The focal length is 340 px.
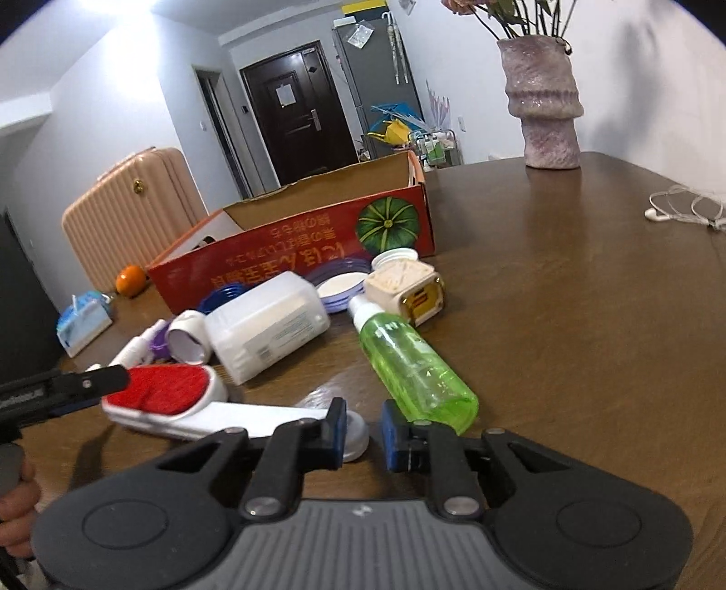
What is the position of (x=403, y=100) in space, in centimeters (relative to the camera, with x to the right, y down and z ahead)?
(33.2, -196.0, 241.7)

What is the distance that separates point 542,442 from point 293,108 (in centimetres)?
485.8

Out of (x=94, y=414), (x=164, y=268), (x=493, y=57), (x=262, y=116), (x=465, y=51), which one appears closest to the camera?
(x=94, y=414)

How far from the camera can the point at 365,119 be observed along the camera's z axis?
2540 millimetres

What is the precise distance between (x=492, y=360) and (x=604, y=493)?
5.45 inches

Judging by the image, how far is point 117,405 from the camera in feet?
0.649

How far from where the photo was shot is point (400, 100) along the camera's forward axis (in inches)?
95.18

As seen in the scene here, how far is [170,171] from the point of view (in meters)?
0.512

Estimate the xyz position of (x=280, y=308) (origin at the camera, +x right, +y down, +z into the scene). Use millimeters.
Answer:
(-58, -13, 226)

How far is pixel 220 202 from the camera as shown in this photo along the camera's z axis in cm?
280.0

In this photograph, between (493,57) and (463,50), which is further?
(463,50)

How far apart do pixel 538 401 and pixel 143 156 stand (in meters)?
0.668

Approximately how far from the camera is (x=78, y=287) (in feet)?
9.053

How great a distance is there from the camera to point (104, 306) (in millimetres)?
444

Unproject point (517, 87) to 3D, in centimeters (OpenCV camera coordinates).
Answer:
(24.5, -38.6, 40.0)

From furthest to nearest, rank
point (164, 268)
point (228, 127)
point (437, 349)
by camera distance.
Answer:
point (228, 127) → point (164, 268) → point (437, 349)

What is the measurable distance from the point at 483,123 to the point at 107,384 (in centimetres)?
160.8

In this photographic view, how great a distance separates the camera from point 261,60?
332.5cm

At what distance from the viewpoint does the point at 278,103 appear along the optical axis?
12.268ft

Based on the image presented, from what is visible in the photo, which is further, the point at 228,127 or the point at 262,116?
the point at 262,116

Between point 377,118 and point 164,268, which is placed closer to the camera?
point 164,268

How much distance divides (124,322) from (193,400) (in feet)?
1.203

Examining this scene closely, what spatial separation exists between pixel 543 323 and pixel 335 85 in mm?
4724
